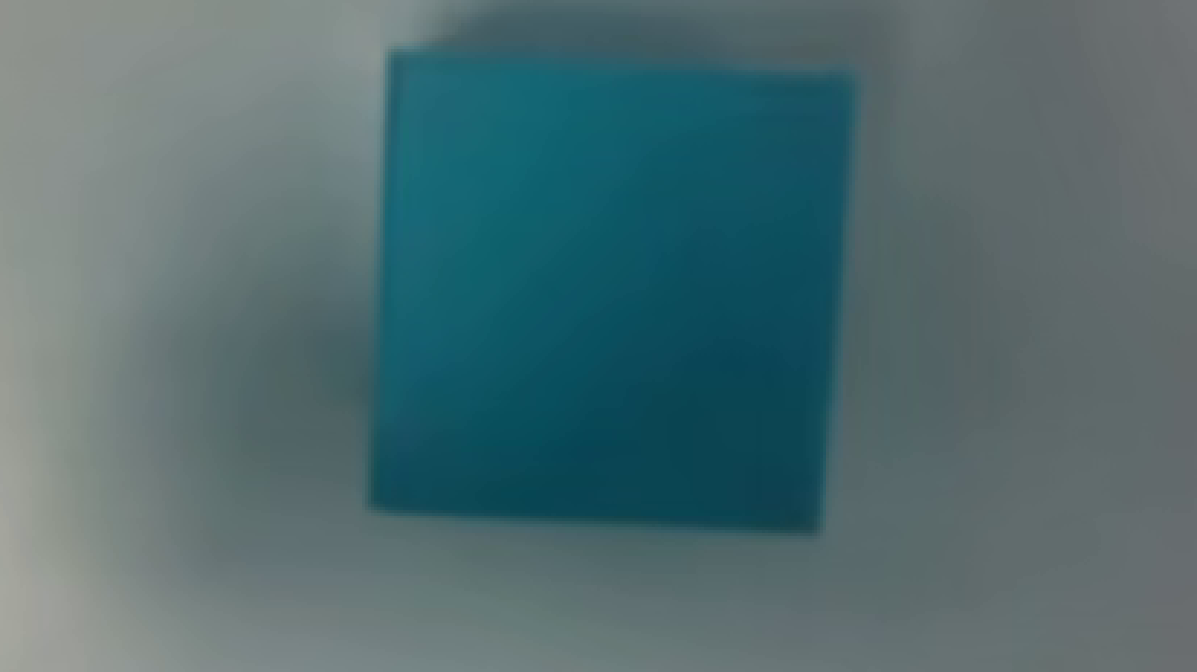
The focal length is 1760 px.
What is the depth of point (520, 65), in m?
0.14
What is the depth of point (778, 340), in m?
0.15
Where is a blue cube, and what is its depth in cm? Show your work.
Position in the image: (612, 282)
Opposite edges: (381, 280), (836, 304)
Apparent size = √((836 − 381)² + (304 − 280)²) = 456 px
Physical size ≈ 3.8 cm
Distance = focal length × physical size / apparent size = 1760 × 3.8 / 456 = 14.7 cm
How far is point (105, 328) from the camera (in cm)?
18.9
